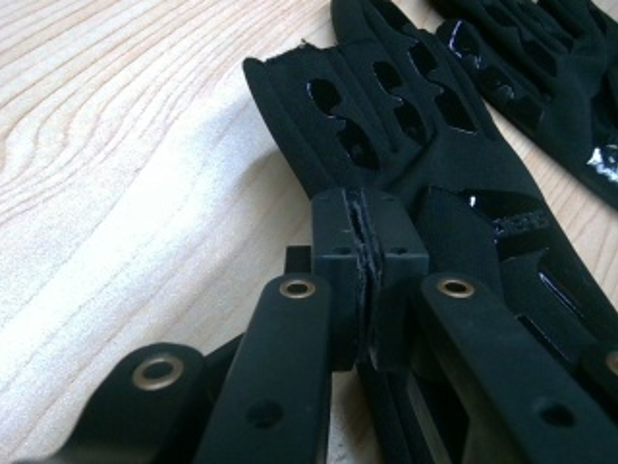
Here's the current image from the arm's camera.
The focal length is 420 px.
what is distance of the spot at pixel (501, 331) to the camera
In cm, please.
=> 6.2 cm.
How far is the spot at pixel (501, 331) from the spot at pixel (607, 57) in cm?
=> 19.3 cm.
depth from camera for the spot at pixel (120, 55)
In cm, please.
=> 14.7 cm.
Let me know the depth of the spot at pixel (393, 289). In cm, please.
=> 8.2 cm.
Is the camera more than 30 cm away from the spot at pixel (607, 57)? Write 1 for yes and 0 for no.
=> 0
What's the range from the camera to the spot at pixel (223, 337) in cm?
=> 11.6 cm.
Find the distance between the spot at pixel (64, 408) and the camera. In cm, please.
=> 10.2 cm.
